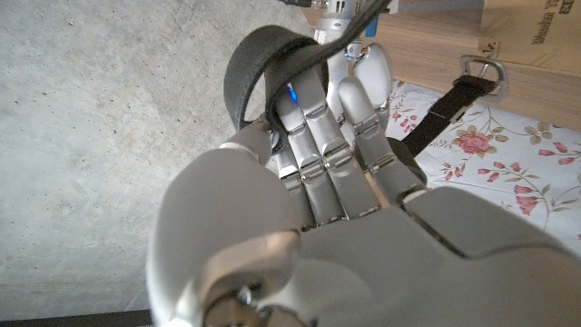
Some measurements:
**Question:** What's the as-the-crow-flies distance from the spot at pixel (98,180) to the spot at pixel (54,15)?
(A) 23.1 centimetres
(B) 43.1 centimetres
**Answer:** (B)

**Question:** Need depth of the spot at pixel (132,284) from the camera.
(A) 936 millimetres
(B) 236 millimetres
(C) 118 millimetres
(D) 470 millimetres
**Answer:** (A)

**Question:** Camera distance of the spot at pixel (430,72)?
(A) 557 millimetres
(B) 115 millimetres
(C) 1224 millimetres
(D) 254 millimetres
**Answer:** (A)

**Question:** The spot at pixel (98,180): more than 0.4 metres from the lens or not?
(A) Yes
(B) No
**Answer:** (A)

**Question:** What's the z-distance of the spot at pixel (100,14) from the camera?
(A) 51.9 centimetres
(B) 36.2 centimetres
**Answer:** (A)

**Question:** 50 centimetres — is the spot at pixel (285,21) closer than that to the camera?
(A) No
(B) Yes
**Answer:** (A)

